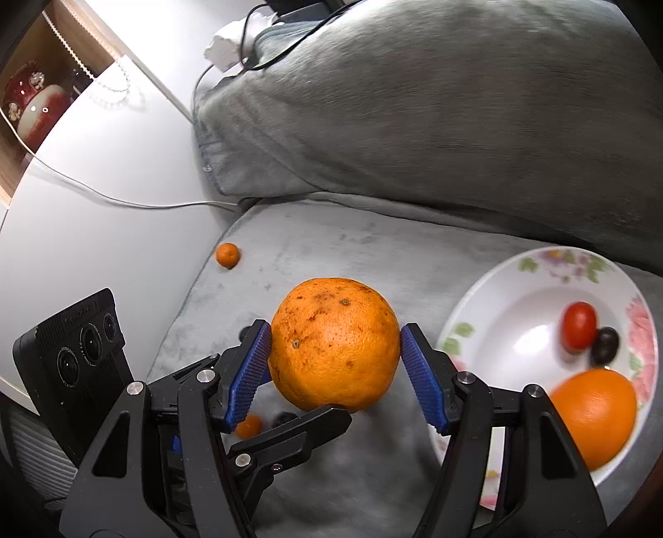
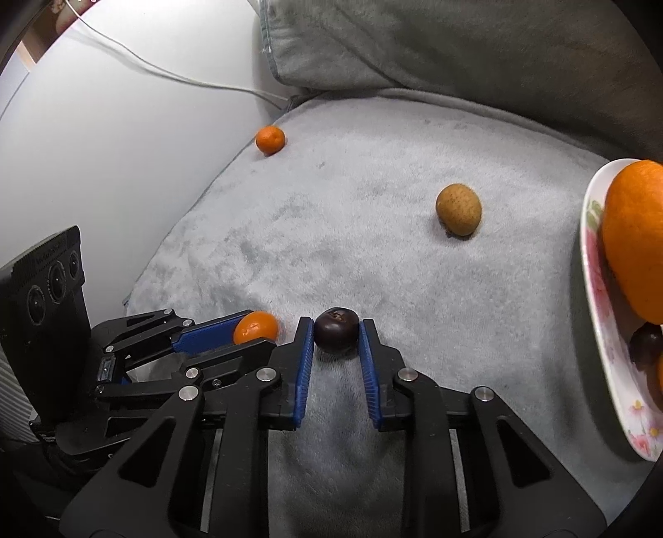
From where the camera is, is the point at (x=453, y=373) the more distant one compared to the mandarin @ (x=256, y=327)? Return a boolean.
False

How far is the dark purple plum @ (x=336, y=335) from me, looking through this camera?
4.6 inches.

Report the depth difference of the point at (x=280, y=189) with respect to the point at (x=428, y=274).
About 4.2 inches further away.

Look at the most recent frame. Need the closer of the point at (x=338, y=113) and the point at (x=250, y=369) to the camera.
The closer one is the point at (x=250, y=369).

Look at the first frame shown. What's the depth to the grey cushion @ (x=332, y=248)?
Maybe 11.0 inches.

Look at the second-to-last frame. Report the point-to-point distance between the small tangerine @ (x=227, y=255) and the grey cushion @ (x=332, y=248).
Approximately 6.7 inches.

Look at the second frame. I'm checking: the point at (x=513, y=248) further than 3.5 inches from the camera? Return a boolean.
True

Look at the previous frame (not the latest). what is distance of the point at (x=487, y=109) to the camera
Estimated at 4.2 inches.

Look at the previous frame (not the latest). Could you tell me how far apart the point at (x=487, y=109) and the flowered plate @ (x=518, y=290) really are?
About 4.7 inches, straight-line.

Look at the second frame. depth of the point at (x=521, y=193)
5.0 inches from the camera.

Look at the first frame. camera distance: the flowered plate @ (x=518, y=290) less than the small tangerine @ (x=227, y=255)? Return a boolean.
True

